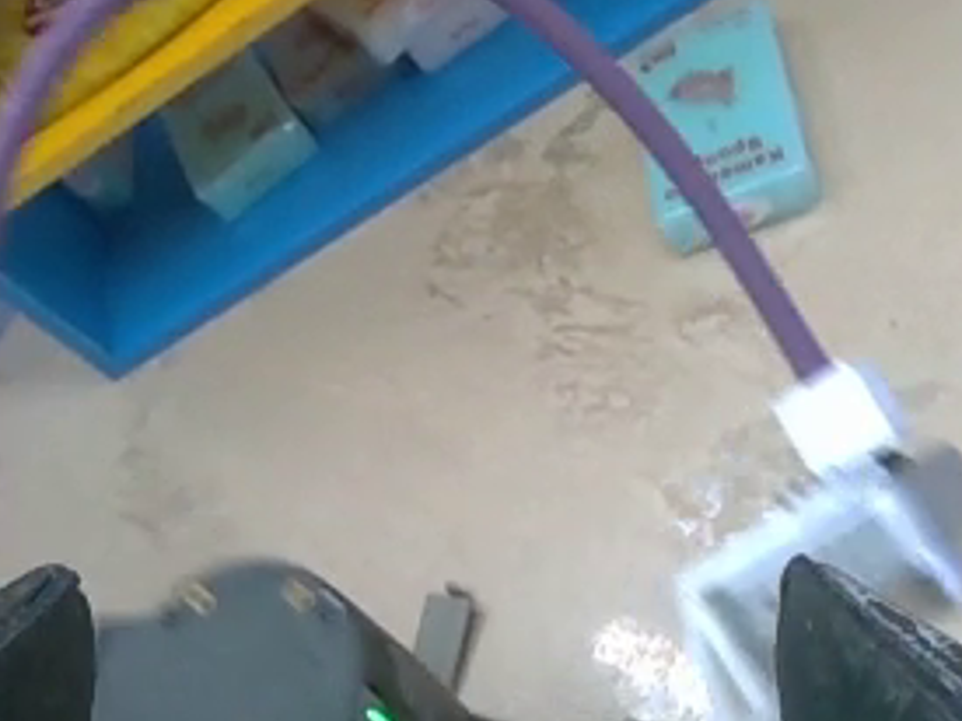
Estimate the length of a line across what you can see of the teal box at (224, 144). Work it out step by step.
Real size ~ 6.8 cm
Endpoints: (187, 170), (285, 102)
Apparent size = sqrt((285 - 187)**2 + (170 - 102)**2) = 119 px
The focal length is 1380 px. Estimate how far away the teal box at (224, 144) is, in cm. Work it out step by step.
Distance from the camera = focal length * real size / apparent size = 1380 * 6.8 / 119 = 78.9 cm
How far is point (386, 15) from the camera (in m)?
0.709
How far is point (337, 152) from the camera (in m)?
0.762
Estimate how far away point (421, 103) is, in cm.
74.6
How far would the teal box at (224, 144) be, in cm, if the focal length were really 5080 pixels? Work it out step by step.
Distance from the camera = focal length * real size / apparent size = 5080 * 6.8 / 119 = 290.3 cm
